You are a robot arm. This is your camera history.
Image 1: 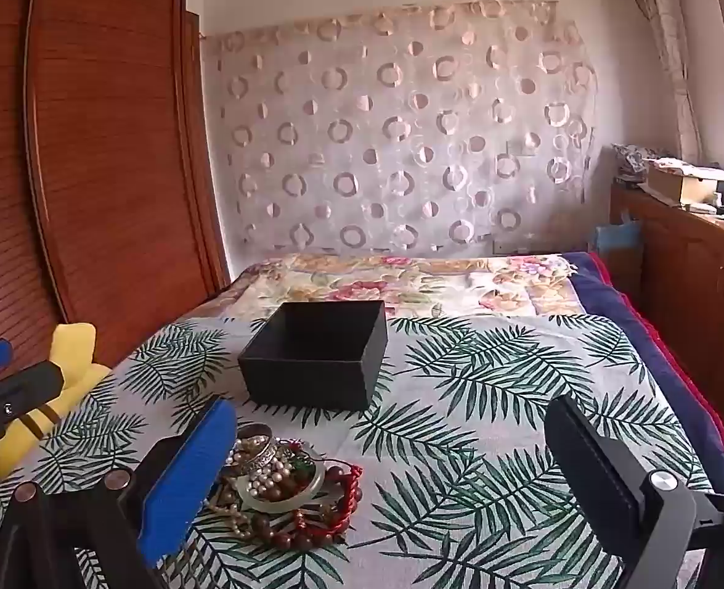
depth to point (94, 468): 290 mm
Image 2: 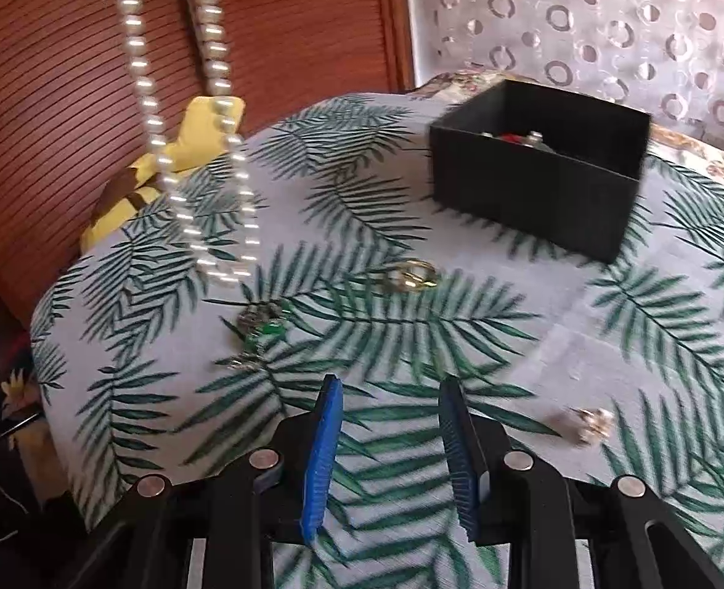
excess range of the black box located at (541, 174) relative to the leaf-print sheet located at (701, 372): 54 mm
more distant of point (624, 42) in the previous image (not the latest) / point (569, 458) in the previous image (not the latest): Point (624, 42) in the previous image (not the latest)
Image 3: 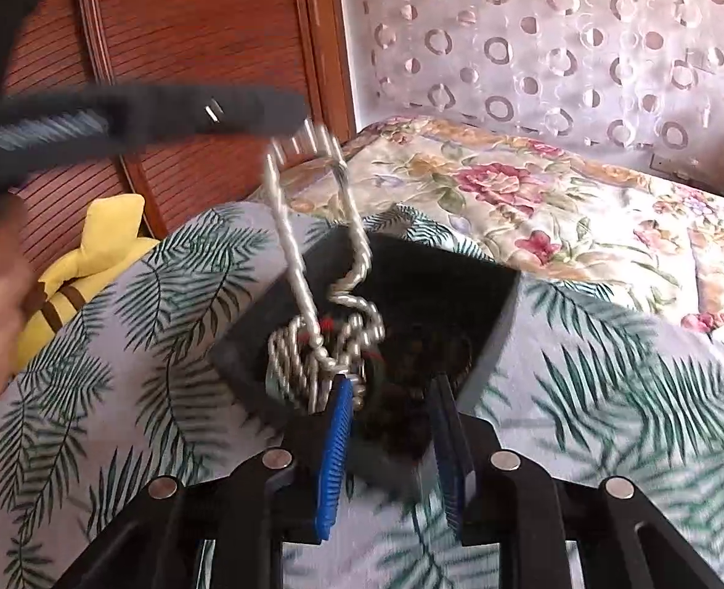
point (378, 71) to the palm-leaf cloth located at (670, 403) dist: 2268 mm
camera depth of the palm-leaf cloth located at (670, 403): 170 mm
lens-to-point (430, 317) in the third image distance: 241 mm
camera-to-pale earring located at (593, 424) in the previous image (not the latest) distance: 122 mm
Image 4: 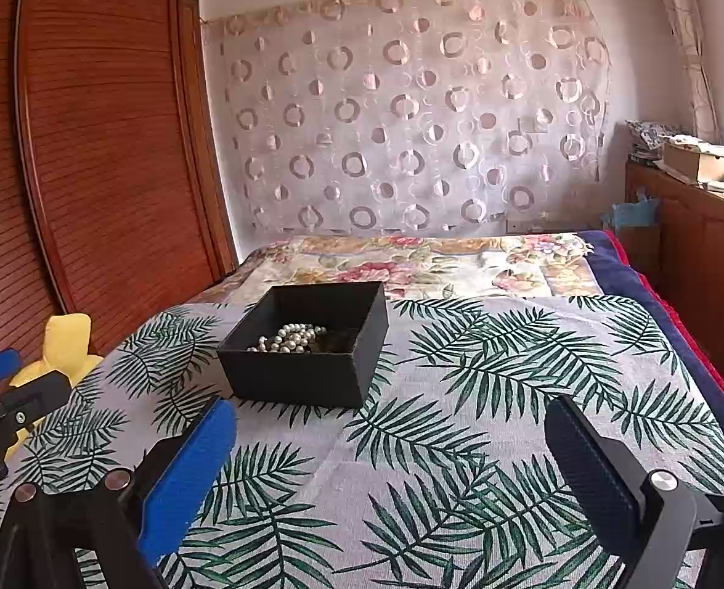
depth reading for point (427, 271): 1268 mm
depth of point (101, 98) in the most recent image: 831 mm
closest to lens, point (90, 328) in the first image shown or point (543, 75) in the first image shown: Point (90, 328) in the first image shown
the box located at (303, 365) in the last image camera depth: 298 mm
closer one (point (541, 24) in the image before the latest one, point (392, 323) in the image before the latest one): Point (392, 323) in the image before the latest one
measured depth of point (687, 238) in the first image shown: 1148 mm
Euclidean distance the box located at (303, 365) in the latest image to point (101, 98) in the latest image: 1124 mm
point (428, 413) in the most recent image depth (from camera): 290 mm
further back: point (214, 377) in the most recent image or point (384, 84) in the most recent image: Point (384, 84) in the most recent image
